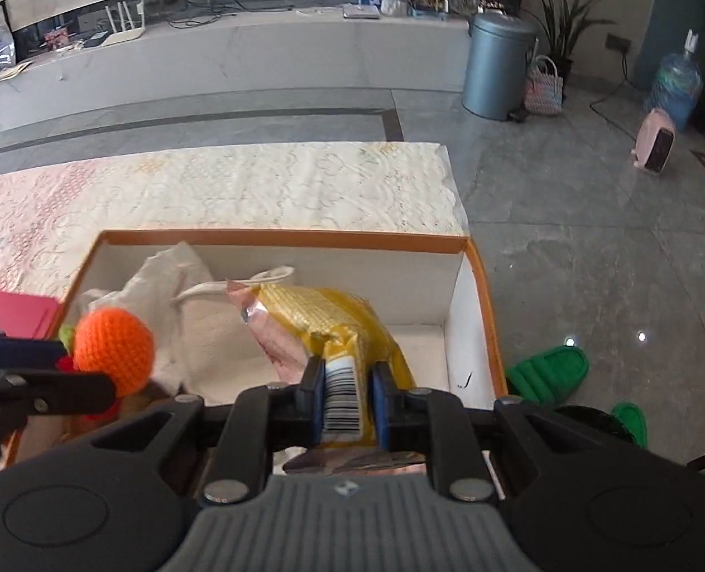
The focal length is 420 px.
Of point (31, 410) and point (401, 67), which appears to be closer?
point (31, 410)

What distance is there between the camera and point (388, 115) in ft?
4.784

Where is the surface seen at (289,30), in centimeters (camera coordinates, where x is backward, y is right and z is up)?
(-138.8, -24.3, 98.1)

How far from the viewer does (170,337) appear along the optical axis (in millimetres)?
283

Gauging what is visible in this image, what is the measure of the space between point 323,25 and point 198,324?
4.917 feet

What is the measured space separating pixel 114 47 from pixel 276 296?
181.2cm

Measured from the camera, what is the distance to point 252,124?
4.642 ft

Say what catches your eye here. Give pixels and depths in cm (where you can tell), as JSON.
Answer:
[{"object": "crumpled cream cloth bag", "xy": [190, 308], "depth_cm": 28.5}, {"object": "cream lace-patterned cloth", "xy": [257, 185]}]

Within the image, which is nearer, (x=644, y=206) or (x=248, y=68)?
(x=644, y=206)

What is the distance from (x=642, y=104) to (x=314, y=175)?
221.0 cm

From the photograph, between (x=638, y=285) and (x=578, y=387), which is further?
(x=638, y=285)

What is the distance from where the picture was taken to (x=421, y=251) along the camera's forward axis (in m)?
0.305

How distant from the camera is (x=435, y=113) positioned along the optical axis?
1478 mm

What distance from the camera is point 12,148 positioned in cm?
142.3

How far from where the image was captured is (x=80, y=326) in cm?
16.8

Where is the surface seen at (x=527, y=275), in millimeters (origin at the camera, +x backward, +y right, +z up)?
(-976, 433, 25)

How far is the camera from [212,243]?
300mm

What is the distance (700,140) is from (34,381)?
2622 mm
